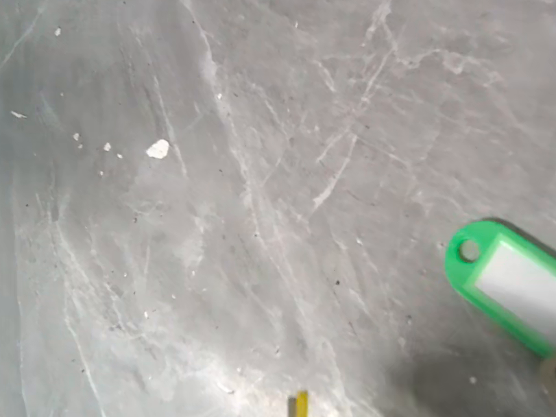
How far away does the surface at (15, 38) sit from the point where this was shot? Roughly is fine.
Looks like 30 centimetres.
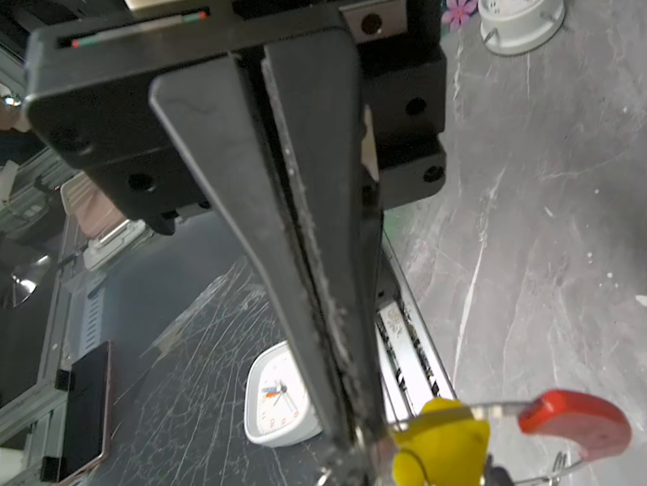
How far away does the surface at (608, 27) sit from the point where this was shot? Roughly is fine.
Looks like 49 centimetres.
